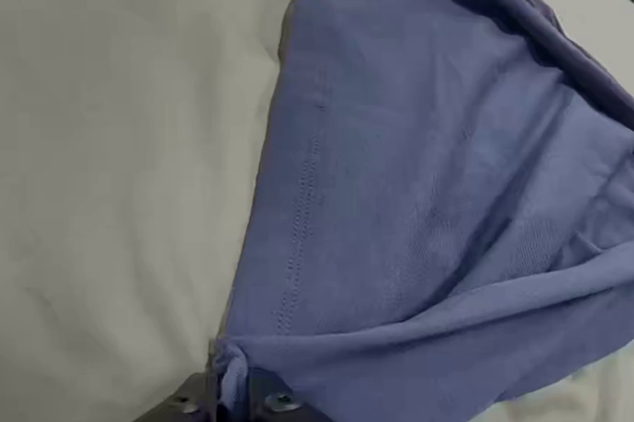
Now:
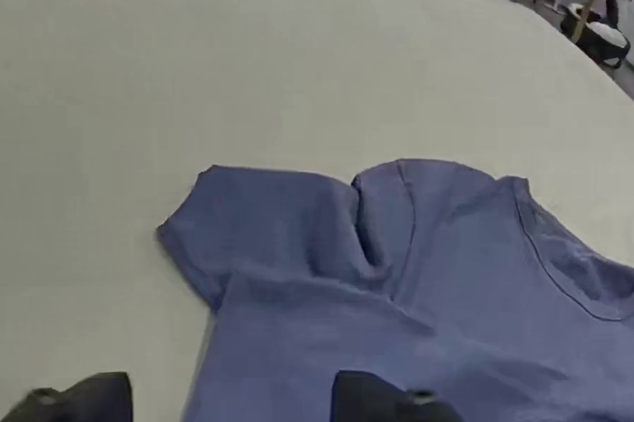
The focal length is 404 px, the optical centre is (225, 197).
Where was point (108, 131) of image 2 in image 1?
out of view
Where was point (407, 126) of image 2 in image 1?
out of view
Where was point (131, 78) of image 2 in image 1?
out of view
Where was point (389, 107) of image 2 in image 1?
out of view
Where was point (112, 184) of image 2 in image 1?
out of view
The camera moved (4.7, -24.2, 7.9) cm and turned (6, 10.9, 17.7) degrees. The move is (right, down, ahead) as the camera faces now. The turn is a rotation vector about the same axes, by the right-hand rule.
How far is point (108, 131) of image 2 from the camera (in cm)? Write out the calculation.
Match in image 1: out of view, so can't triangulate
Depth ≈ 32.3 cm
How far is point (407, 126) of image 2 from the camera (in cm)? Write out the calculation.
Match in image 1: out of view, so can't triangulate
Depth ≈ 37.8 cm
